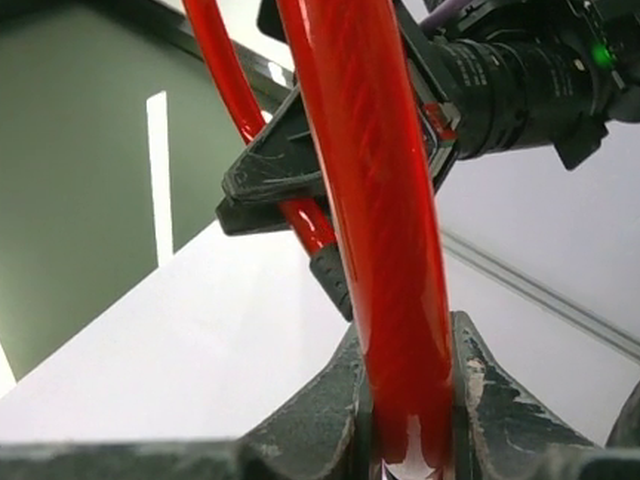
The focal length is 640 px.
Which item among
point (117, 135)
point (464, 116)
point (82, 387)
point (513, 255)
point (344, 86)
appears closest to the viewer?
point (344, 86)

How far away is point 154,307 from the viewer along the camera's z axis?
1.024 m

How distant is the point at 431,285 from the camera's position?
0.092m

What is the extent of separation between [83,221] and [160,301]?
12.57 inches

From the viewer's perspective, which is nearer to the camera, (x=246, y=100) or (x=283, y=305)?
(x=246, y=100)

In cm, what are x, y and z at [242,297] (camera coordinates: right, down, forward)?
(-11.9, 9.1, 105.3)

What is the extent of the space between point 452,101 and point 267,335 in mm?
780

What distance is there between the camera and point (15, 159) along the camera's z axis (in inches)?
53.19

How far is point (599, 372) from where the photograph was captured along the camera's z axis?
1005 mm

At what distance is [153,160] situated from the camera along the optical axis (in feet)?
4.556

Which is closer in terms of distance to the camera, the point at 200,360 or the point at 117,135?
the point at 200,360

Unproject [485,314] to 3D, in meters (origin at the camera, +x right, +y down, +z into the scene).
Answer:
(0.283, 0.128, 1.068)

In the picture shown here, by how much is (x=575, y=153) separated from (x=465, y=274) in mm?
800

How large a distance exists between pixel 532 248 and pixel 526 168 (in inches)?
6.13

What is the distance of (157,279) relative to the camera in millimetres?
1060

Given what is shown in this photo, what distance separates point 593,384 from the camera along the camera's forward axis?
3.246 feet

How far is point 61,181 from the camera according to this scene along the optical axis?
1323 mm

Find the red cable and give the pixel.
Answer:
[366, 151]
